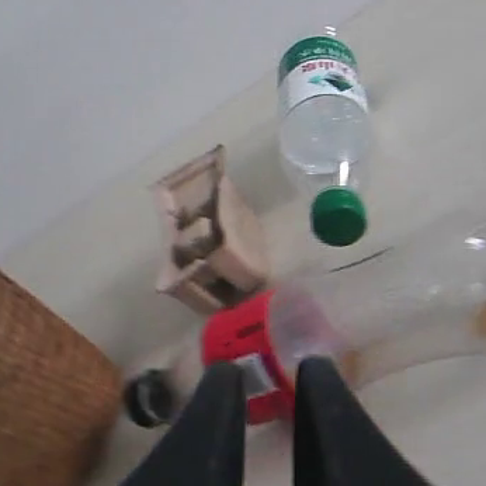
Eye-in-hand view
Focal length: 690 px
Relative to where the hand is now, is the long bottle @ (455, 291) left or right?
Right
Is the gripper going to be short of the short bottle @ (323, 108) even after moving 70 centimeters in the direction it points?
Nope
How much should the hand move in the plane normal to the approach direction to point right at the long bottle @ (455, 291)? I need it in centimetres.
Right: 9.8 centimeters, down: 8.4 centimeters
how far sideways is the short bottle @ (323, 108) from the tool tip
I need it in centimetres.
Right: 3.9 centimeters
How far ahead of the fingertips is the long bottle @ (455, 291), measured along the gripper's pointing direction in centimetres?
21.8 centimeters
